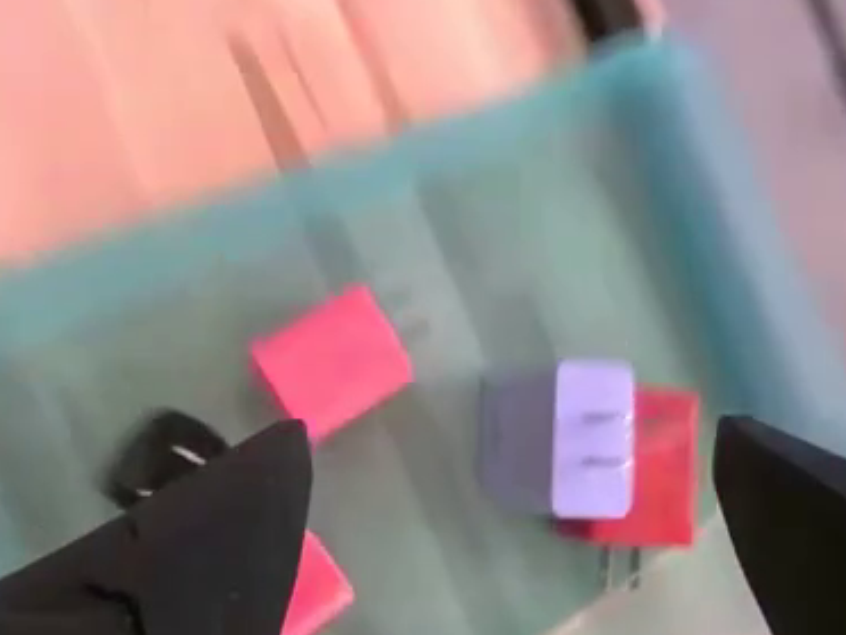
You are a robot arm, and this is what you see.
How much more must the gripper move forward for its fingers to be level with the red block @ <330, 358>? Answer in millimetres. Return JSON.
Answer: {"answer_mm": 96}
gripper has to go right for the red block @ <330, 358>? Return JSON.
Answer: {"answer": false}
